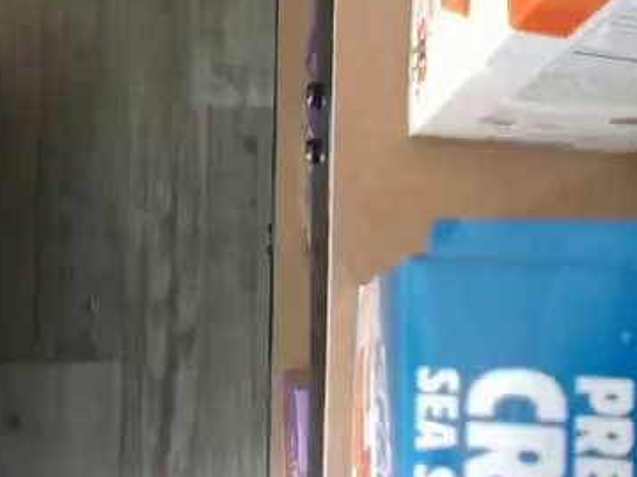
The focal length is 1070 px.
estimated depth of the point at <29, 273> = 103cm
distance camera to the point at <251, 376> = 104cm
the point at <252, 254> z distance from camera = 105cm
